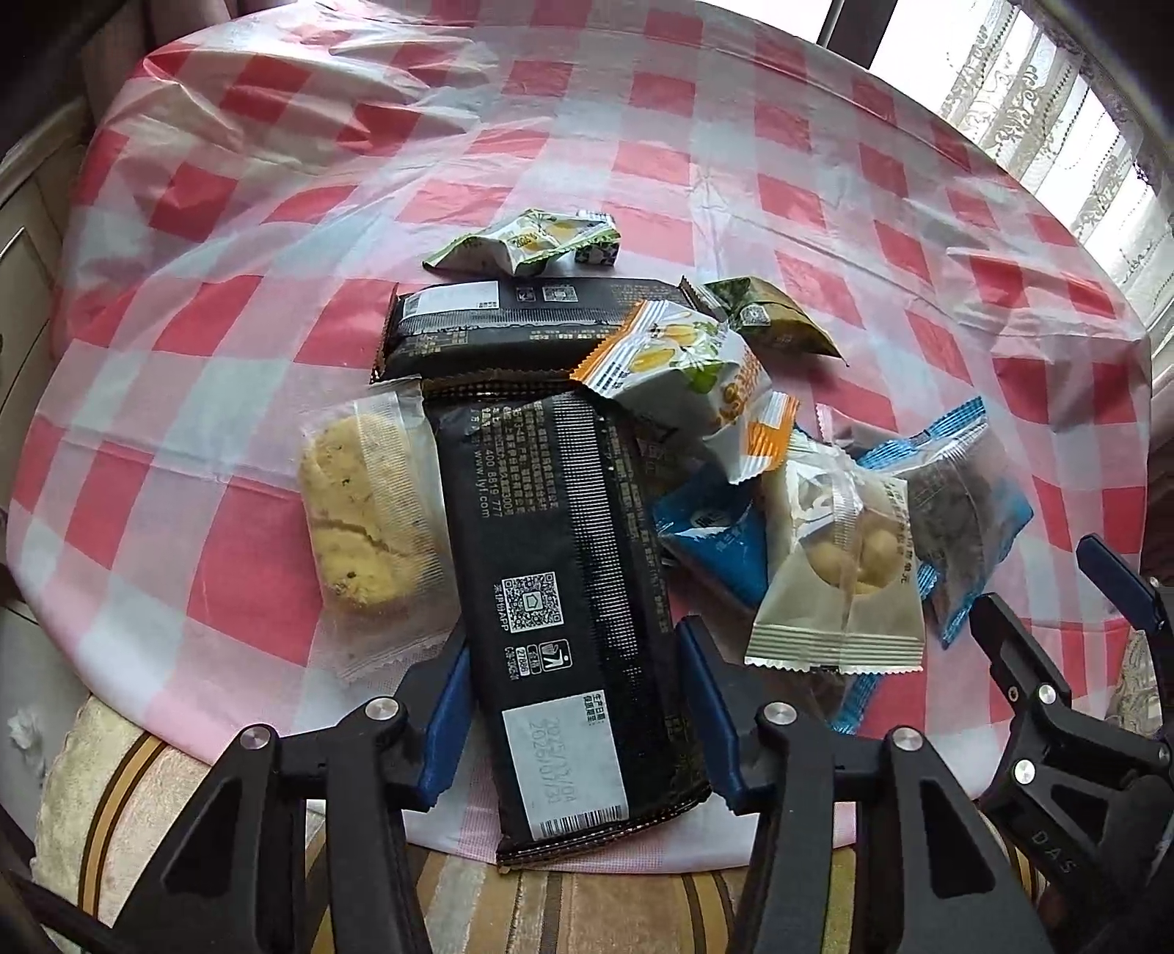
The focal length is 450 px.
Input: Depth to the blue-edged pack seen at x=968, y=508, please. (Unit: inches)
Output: 5.0
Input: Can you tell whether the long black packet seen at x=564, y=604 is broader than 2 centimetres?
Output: yes
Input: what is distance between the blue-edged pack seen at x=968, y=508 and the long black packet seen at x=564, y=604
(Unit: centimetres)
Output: 15.7
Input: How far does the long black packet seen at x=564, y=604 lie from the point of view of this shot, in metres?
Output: 0.106
